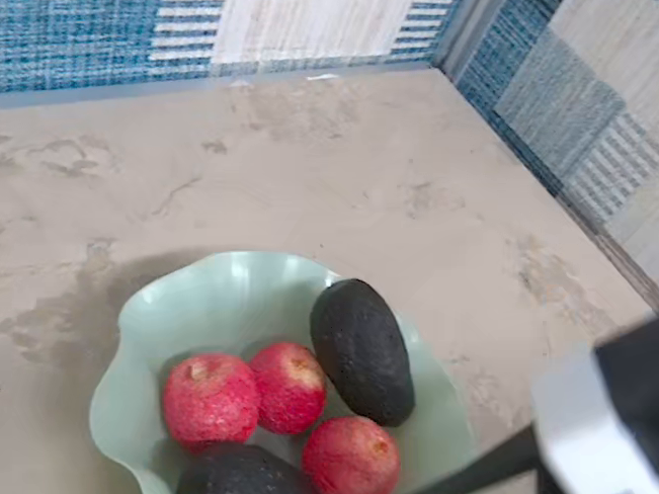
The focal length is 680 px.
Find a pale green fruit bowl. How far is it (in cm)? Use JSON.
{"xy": [238, 300], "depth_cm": 44.1}
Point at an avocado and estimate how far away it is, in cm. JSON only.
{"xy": [352, 325], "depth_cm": 40.7}
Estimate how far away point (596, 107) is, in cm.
76.6
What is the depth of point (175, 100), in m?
0.61
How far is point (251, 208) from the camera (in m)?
0.56
